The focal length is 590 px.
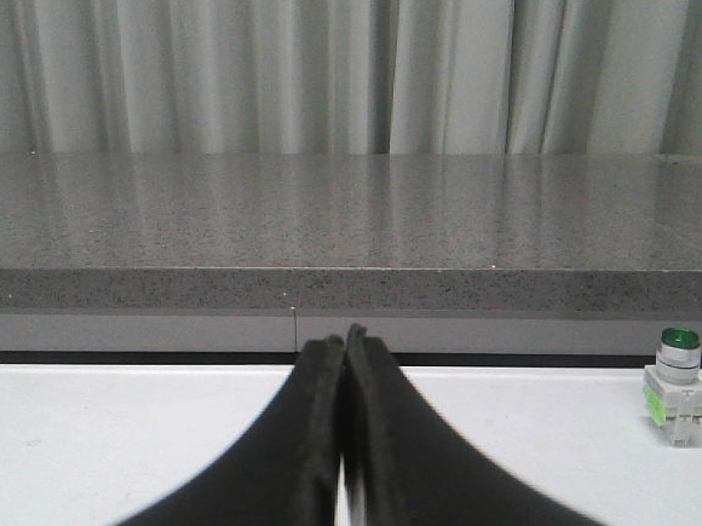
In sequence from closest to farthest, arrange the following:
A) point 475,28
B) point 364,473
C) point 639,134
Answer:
point 364,473 < point 475,28 < point 639,134

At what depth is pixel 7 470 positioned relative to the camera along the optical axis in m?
0.43

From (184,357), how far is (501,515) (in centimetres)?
54.1

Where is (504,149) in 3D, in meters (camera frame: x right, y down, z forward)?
(0.289, -0.215, 1.121)

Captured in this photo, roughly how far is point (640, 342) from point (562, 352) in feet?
0.23

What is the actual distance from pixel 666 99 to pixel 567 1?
0.27 meters

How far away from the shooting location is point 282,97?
1.10 metres

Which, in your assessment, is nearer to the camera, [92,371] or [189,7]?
[92,371]

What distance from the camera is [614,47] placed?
1091mm

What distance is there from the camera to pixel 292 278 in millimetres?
531

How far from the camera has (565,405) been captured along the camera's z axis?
0.50 metres

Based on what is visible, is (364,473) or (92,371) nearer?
(364,473)

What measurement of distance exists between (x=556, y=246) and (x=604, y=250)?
0.139 feet

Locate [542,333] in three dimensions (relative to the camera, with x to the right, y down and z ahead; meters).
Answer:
(0.174, 0.063, 0.546)

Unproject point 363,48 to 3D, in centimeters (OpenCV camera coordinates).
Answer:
(2.3, -38.3, 105.1)

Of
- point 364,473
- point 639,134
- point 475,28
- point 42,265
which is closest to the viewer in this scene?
point 364,473

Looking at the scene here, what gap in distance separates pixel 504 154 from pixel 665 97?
31.4 cm

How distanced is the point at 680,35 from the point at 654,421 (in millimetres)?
869

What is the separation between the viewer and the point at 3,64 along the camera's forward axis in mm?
1100

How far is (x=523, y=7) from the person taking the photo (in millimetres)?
1038

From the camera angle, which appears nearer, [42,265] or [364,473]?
[364,473]

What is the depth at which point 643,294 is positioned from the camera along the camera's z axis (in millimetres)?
523

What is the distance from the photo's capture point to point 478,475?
0.231 ft
